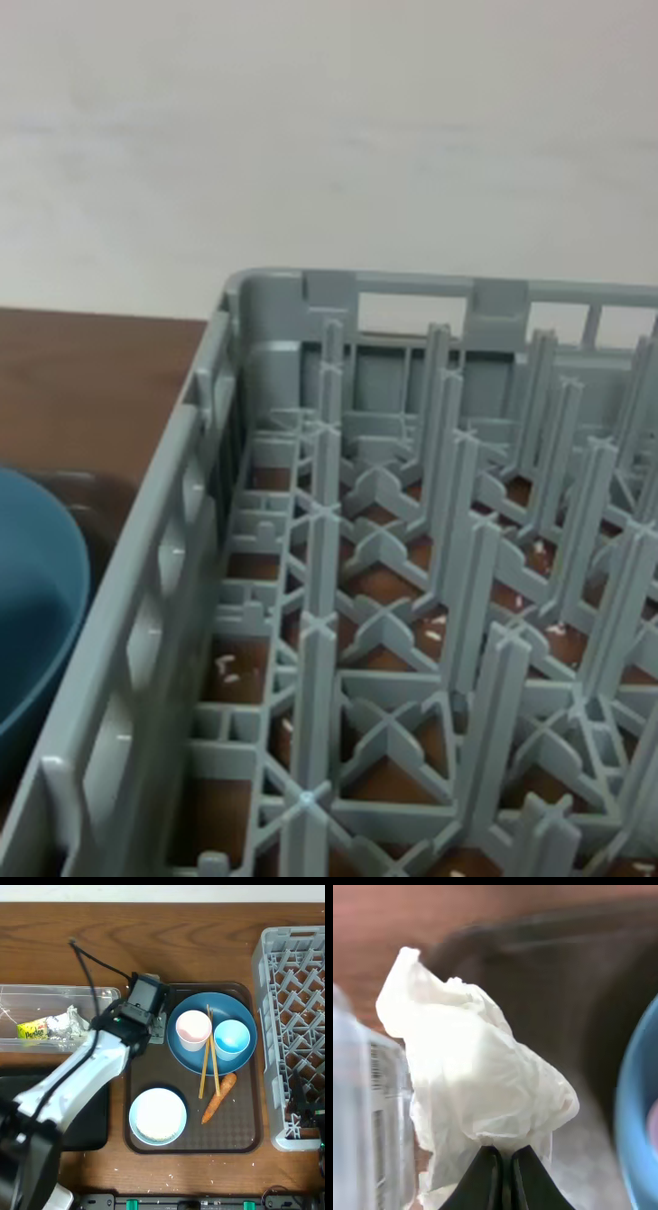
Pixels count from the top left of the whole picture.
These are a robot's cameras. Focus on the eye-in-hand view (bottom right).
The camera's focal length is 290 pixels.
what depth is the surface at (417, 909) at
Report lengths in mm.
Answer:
211 millimeters from the camera.
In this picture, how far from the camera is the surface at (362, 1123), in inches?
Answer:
It's about 4.7 inches away.
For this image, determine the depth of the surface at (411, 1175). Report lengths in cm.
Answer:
17.0 centimeters or so.
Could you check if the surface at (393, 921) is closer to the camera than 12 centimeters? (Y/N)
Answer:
N
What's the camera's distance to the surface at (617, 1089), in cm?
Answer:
The surface at (617, 1089) sits about 18.2 centimeters away.
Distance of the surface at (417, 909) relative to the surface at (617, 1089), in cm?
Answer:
~18.5 centimeters
